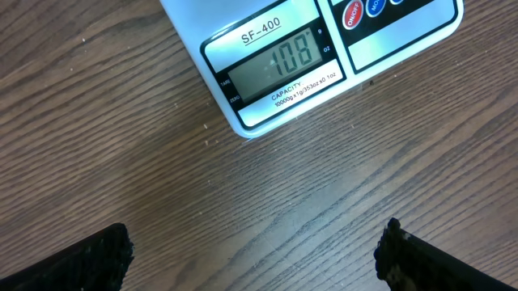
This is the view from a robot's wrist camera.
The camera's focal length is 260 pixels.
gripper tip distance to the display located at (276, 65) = 9.5cm
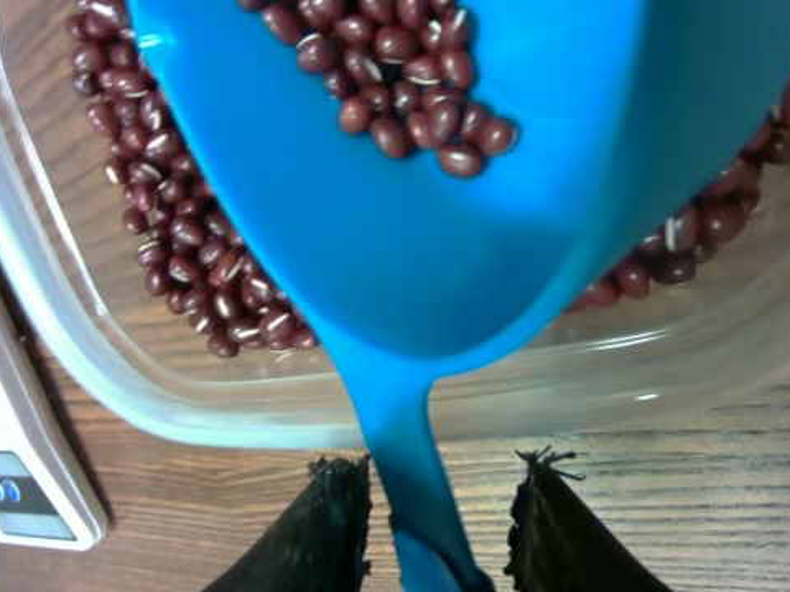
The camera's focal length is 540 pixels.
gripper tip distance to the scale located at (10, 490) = 27.2cm
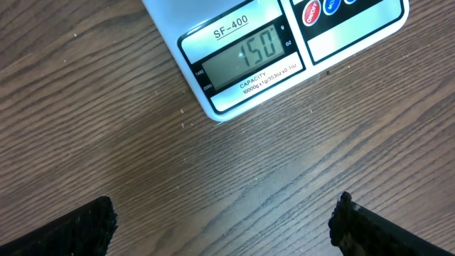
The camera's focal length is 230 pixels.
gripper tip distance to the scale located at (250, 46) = 10.1cm
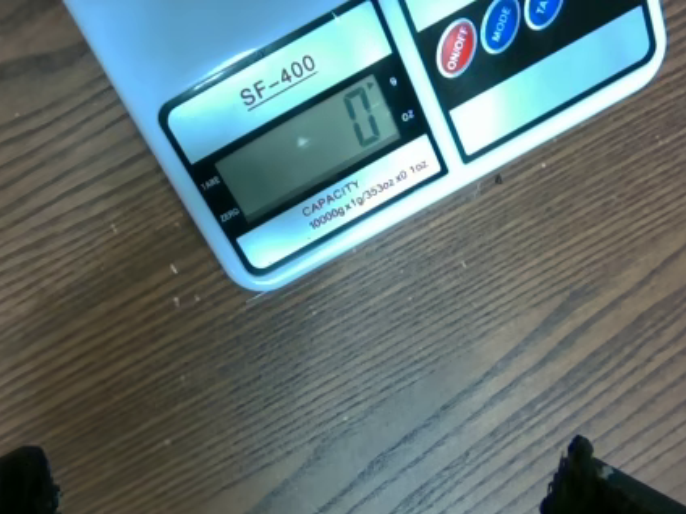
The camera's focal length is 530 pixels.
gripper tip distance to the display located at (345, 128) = 9.8cm
